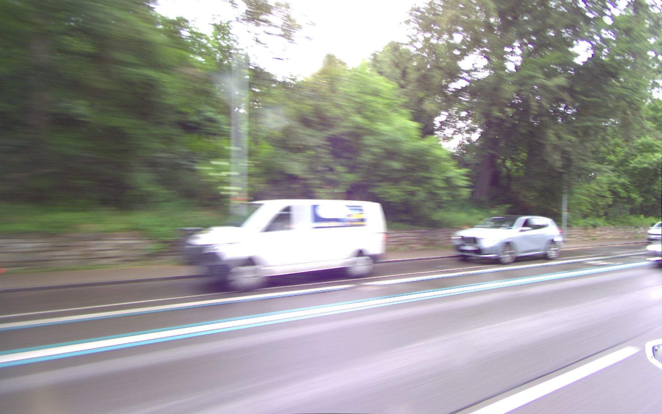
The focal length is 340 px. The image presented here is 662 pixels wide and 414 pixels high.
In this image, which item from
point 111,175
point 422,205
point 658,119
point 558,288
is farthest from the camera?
point 658,119

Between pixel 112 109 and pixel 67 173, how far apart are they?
3018 mm

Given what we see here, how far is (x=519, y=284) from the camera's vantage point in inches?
294

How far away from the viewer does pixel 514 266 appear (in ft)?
33.6

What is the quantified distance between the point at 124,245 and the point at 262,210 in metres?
4.96

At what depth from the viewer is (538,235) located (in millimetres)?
12825

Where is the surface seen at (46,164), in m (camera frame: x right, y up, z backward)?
(-10.46, 1.56, -12.35)

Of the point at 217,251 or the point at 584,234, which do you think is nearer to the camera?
the point at 217,251

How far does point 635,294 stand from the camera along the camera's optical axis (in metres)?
6.49

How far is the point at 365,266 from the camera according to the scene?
9160 mm

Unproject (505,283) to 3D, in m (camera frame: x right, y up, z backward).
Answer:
(3.87, -1.60, -7.63)

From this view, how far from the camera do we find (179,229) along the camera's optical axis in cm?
998

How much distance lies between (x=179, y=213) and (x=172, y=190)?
9.60ft

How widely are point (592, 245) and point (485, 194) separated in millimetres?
7330

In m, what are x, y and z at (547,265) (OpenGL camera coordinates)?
(6.62, -1.66, -10.53)

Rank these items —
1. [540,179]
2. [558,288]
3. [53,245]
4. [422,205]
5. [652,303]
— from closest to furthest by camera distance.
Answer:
[652,303] → [558,288] → [53,245] → [422,205] → [540,179]

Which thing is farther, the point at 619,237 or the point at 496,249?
the point at 619,237

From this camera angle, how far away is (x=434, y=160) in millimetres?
14239

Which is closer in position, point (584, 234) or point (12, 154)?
point (12, 154)

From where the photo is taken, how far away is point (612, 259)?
1205 cm

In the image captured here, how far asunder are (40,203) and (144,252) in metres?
3.56

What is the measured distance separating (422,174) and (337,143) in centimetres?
380

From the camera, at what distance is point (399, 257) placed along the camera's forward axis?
1207cm
